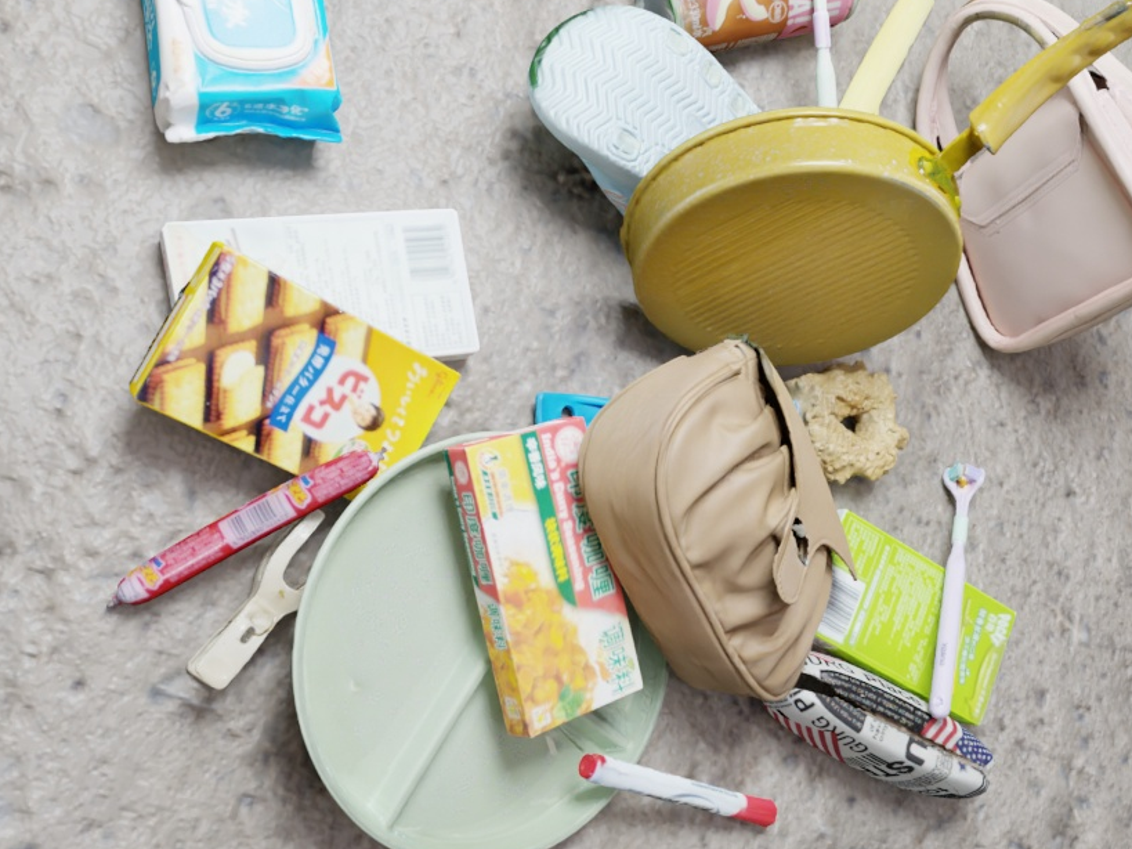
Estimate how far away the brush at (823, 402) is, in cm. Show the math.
Edges: (534, 421), (892, 385)
True size parallel to the image plane ≈ 22.6 cm
Size in pixels = √((892 - 534)² + (421 - 385)²) = 360 px
Focal length ≈ 1270 px
Distance from the camera = focal length × true size / size in pixels = 1270 × 22.6 / 360 = 79.7 cm
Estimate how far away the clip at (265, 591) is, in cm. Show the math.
Edges: (324, 514), (201, 683)
True size parallel to the image plane ≈ 10.9 cm
Size in pixels = √((324 - 201)² + (683 - 514)²) = 209 px
Distance from the camera = focal length × true size / size in pixels = 1270 × 10.9 / 209 = 66.2 cm
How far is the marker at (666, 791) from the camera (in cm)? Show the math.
Edges: (578, 765), (777, 815)
True size parallel to the image plane ≈ 11.9 cm
Size in pixels = √((777 - 578)² + (815 - 765)²) = 205 px
Distance from the camera = focal length × true size / size in pixels = 1270 × 11.9 / 205 = 73.7 cm
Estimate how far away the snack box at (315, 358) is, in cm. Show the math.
Edges: (169, 314), (418, 449)
True size parallel to the image plane ≈ 14.6 cm
Size in pixels = √((418 - 169)² + (449 - 314)²) = 283 px
Distance from the camera = focal length × true size / size in pixels = 1270 × 14.6 / 283 = 65.5 cm
